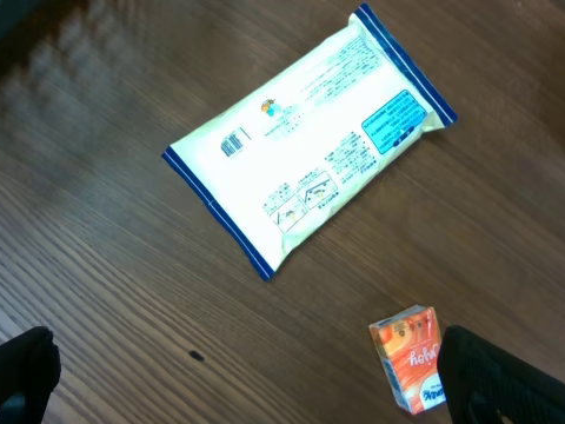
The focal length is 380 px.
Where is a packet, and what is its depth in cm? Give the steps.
Position in the image: (280, 159)
Endpoints: (214, 216), (408, 57)
Size in pixels = √((408 − 214)² + (216 − 57)²) = 251 px
Actual size ≈ 23.1 cm
Distance = focal length × actual size / size in pixels = 380 × 23.1 / 251 = 35.0 cm
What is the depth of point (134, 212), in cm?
32.2
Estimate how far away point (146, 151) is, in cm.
33.2
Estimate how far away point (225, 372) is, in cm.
31.3
